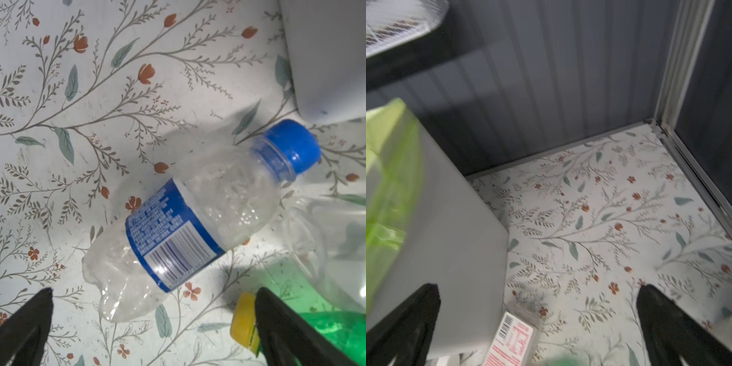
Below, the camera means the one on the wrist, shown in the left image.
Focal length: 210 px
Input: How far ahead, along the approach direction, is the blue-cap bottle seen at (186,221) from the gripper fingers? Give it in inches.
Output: Something like 1.3 in.
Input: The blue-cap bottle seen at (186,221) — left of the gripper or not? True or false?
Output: false
